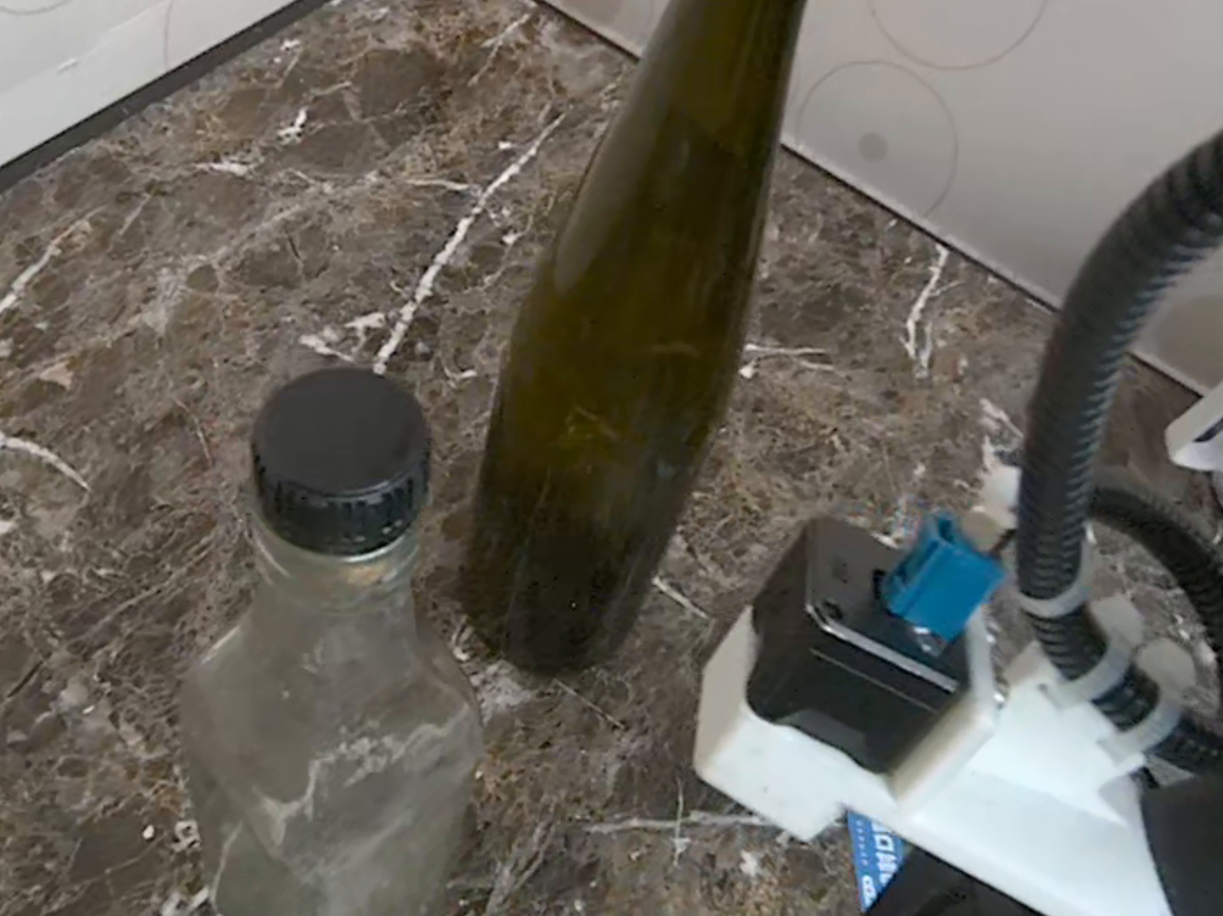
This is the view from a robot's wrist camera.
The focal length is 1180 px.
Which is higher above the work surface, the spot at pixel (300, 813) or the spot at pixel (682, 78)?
The spot at pixel (682, 78).
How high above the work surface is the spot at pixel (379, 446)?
270 millimetres.
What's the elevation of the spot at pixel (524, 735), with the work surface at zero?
0 millimetres.
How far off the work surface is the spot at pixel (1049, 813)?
221 millimetres.
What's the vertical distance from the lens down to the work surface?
414 millimetres.
